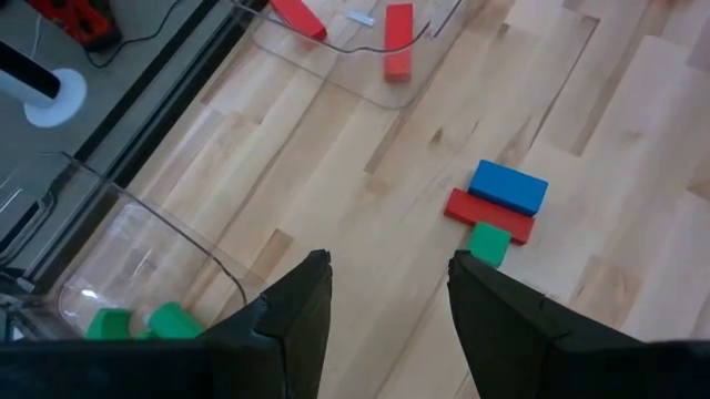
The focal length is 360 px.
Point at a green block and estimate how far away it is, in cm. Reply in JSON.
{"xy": [489, 239], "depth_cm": 29.9}
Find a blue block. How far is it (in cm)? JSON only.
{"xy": [504, 186], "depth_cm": 31.0}
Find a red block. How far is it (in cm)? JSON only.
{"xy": [469, 208], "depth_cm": 32.1}
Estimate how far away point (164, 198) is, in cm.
39.3
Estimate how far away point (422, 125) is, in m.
0.369
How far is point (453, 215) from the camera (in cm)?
32.8
